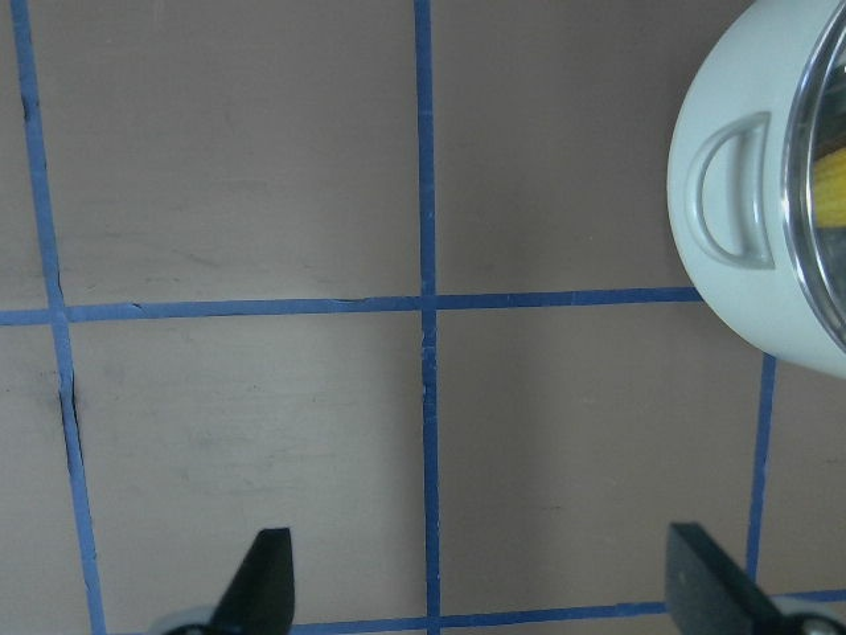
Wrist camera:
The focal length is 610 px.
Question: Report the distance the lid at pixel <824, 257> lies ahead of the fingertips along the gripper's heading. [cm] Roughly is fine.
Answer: 13

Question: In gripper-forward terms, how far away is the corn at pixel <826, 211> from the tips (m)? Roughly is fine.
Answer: 0.18

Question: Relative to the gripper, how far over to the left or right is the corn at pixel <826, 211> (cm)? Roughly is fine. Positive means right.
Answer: +20

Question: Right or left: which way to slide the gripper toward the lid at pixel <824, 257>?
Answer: right

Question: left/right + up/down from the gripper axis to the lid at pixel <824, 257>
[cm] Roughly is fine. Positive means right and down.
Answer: +17, -7

